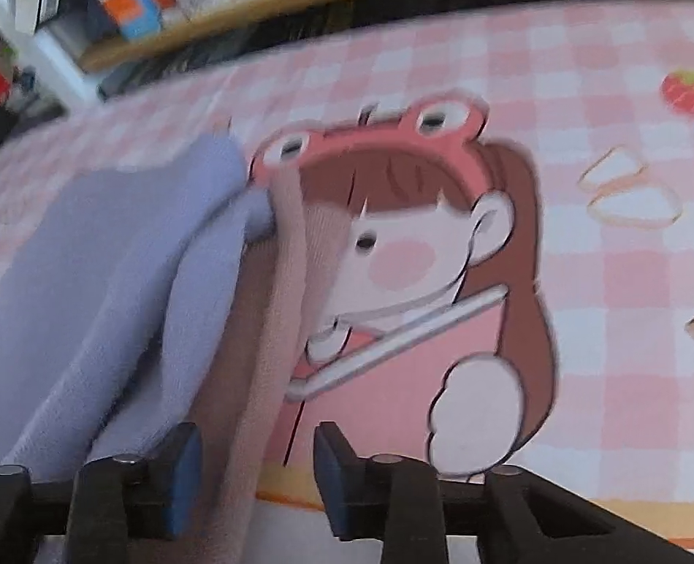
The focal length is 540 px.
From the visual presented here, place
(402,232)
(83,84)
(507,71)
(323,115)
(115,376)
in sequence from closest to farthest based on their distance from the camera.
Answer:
(115,376), (402,232), (507,71), (323,115), (83,84)

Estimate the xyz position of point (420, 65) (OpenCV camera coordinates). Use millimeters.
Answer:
(50, -136, 325)

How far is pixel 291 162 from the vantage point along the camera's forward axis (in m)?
0.308

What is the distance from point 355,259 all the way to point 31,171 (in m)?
0.423

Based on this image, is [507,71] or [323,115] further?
[323,115]

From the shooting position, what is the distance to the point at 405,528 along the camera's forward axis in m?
0.073

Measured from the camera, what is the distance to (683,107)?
22.6cm

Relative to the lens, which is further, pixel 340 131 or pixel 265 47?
pixel 265 47

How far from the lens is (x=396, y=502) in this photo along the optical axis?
80 millimetres

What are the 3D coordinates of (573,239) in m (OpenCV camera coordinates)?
(0.092, -0.018, 0.207)

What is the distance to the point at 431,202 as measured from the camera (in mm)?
248

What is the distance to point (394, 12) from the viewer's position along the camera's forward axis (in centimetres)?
51.7

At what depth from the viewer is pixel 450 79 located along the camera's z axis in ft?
0.996

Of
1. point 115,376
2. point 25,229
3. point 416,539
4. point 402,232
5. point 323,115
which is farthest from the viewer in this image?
point 25,229

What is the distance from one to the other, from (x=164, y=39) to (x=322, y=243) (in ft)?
1.126

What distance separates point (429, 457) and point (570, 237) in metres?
0.104

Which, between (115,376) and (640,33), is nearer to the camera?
(115,376)

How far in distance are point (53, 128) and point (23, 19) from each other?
0.493 ft

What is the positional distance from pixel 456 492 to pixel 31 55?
0.595m

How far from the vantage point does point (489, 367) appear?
0.188m

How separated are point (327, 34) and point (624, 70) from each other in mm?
344

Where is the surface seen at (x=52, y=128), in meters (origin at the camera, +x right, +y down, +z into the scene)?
(-0.335, -0.185, 0.550)

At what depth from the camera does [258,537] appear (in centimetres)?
16.8
